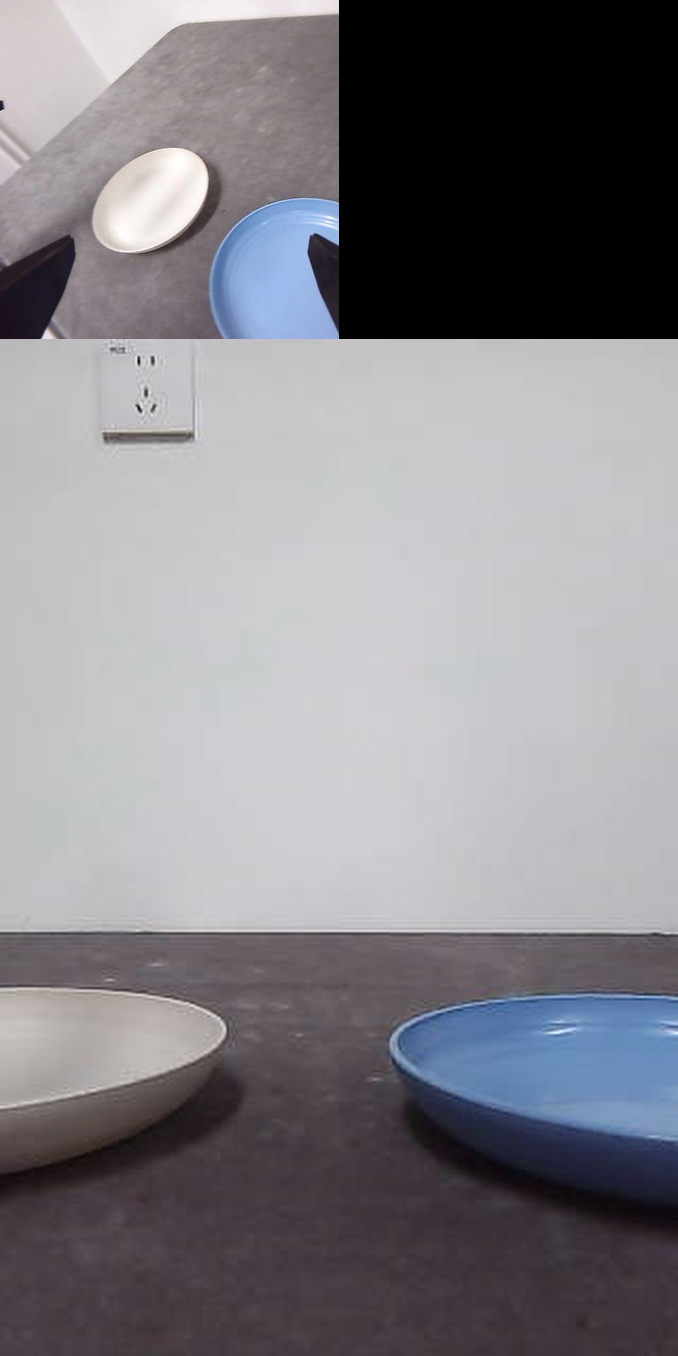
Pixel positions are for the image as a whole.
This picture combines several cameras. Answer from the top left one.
depth to the white plate located at column 152, row 200 (cm) = 52
sensor-to-blue plate located at column 292, row 268 distance (cm) = 35
camera proximity the spot at column 252, row 133 vs the spot at column 150, row 119 = spot at column 252, row 133
